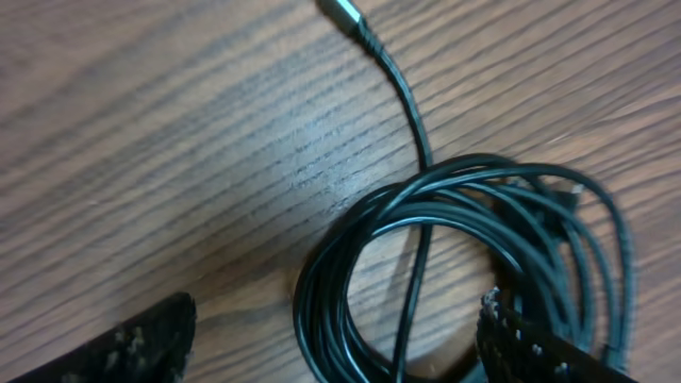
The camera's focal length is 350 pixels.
what depth is the surface at (402, 244) at
(Unit: inches) Number only.
Answer:
6.0
Tell me the distance from the camera to the surface at (546, 165). (Unit: inches) Number only.
Answer:
6.2
Estimate the distance between the camera and the surface at (39, 79). (Unit: inches) Number only.
Answer:
5.4
the depth at the surface at (250, 294), in inches? Number only.
Answer:
5.6
Judge whether the surface at (540, 109) lies more than 3.1 inches away from the camera.
Answer:
Yes.
